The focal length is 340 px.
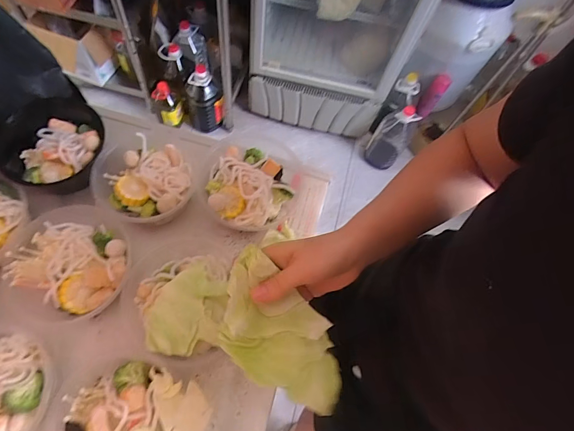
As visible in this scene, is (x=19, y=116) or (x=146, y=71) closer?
(x=19, y=116)

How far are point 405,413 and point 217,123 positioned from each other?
1.557 meters

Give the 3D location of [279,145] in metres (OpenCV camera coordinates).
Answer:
(-0.048, -0.370, 1.786)

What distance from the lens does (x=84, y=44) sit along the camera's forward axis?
4.668ft

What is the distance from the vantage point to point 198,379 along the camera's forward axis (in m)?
0.464

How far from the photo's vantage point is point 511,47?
5.590ft

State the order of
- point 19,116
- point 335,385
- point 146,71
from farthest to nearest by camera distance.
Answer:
point 146,71
point 19,116
point 335,385

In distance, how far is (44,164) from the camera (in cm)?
50.0

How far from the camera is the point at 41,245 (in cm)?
45.1

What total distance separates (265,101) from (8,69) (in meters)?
1.290

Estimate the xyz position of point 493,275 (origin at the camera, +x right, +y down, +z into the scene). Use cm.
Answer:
(23.9, 7.1, 42.8)

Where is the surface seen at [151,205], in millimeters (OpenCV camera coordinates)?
(-211, -15, 500)

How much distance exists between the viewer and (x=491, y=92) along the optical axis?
1.398 metres

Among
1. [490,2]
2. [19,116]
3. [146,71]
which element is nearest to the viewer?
[19,116]

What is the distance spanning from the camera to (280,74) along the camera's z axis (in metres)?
1.495

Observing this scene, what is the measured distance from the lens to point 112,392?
391 millimetres

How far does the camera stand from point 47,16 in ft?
4.521

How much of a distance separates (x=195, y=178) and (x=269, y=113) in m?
1.281

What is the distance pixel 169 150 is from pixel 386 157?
1379 millimetres

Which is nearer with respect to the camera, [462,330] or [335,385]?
[335,385]

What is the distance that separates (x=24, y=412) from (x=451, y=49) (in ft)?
5.532

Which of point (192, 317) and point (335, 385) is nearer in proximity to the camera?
point (335, 385)

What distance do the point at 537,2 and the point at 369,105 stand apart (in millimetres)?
694
